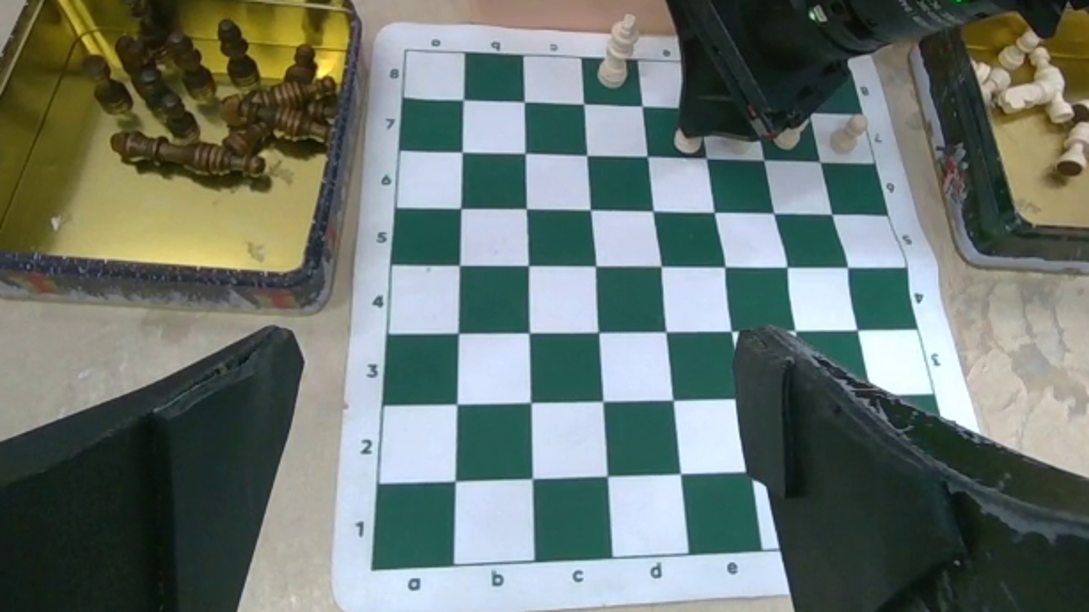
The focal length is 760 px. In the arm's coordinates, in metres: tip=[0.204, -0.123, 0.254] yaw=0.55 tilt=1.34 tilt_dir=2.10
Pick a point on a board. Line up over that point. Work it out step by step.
Board: pixel (586, 316)
Where the gripper would land: (491, 517)
Gap right in the image ≈ 0.045 m
Gap up in the image ≈ 0.102 m
Image right, in the arm's axes = (cos(yaw), sin(yaw)) = (cos(0.55), sin(0.55)) = (0.853, 0.523)
Image up, in the arm's axes = (-sin(yaw), cos(yaw)) = (-0.523, 0.853)
Move = gap right × image right + gap up × image up = 0.045 × (0.853, 0.523) + 0.102 × (-0.523, 0.853) = (-0.015, 0.111) m
New position = tip + move = (0.204, -0.123) + (-0.015, 0.111) = (0.189, -0.012) m
Length of the move = √((-0.015)² + 0.111²) = 0.112 m
Already lined up (within 0.02 m)? 0.112 ≥ 0.02, so no
